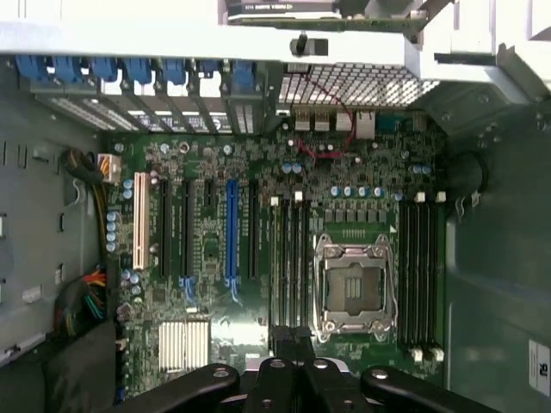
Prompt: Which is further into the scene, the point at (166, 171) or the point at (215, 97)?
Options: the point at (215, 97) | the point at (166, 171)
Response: the point at (166, 171)

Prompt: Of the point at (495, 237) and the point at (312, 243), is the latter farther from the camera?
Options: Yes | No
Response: Yes

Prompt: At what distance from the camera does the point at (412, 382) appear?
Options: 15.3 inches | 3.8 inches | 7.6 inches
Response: 3.8 inches

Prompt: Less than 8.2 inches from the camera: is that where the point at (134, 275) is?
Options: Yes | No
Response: No

